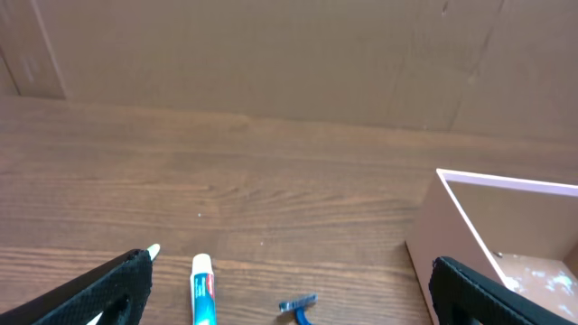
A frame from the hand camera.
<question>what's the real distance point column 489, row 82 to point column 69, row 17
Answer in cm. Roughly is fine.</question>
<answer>79</answer>
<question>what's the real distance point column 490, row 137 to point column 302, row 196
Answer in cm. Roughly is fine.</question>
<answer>49</answer>
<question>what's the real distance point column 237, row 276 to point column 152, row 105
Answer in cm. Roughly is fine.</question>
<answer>45</answer>
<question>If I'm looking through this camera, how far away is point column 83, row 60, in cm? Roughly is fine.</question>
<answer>54</answer>
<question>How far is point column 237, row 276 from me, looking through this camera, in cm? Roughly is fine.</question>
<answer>28</answer>
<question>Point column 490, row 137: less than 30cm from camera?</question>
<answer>No.</answer>
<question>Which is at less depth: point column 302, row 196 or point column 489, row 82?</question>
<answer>point column 302, row 196</answer>
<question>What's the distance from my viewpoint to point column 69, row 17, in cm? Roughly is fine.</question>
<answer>50</answer>
